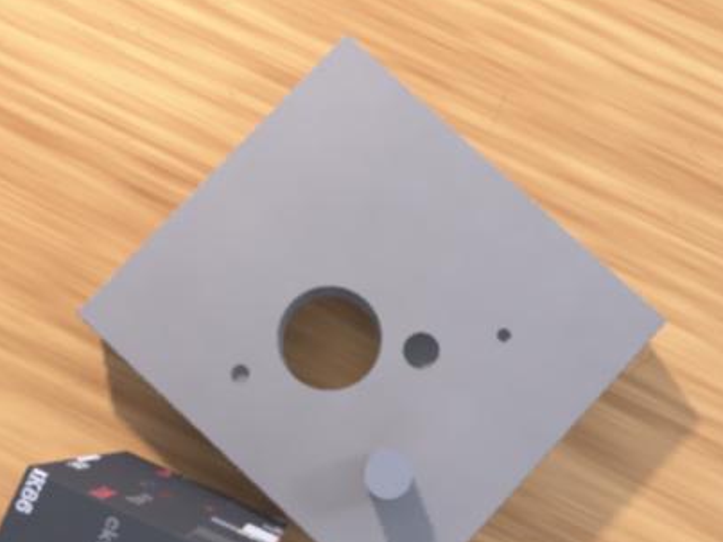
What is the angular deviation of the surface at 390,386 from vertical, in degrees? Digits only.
90
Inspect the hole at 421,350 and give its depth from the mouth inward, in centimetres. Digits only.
1.0
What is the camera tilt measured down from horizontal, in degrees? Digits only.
81
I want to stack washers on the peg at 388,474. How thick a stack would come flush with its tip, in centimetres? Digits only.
1.8
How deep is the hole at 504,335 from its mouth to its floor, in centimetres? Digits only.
0.4
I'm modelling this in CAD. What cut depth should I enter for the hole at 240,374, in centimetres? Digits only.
0.3
